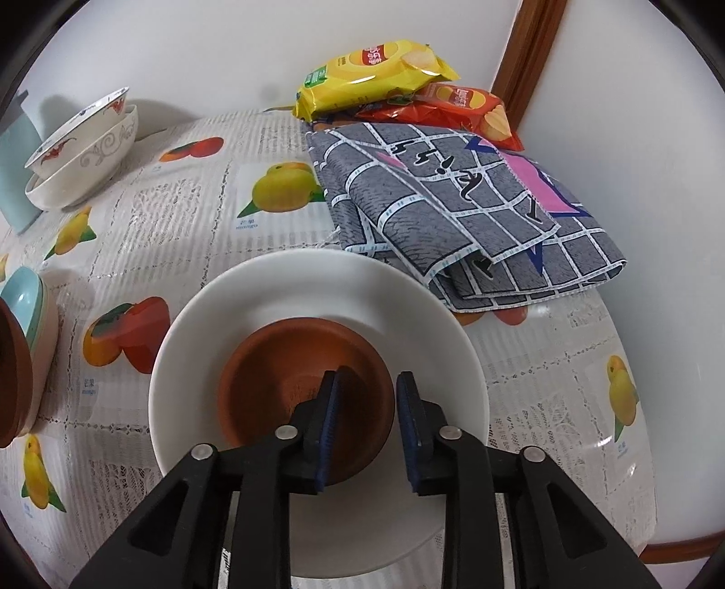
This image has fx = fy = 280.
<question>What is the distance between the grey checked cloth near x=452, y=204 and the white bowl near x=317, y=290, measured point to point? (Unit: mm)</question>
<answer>125 millimeters.</answer>
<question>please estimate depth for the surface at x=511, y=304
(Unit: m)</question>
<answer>0.174 meters.</answer>
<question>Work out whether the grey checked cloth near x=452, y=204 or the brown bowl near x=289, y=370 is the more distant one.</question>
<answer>The grey checked cloth.</answer>
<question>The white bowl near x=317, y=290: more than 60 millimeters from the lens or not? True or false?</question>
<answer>True.</answer>
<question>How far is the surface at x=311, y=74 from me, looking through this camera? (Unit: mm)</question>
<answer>240 millimeters.</answer>
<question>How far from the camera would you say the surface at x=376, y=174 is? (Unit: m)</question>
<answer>0.152 meters.</answer>
